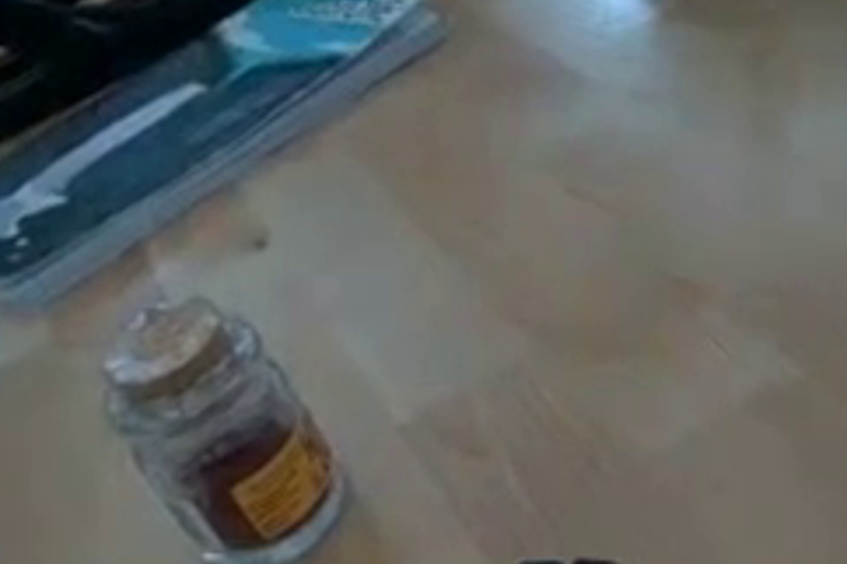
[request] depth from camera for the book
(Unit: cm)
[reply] About 48.0cm.
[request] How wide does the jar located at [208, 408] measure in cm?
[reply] About 3.9cm.
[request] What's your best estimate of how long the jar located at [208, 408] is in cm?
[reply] About 6.8cm.
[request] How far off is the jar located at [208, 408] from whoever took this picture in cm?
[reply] About 25.1cm.
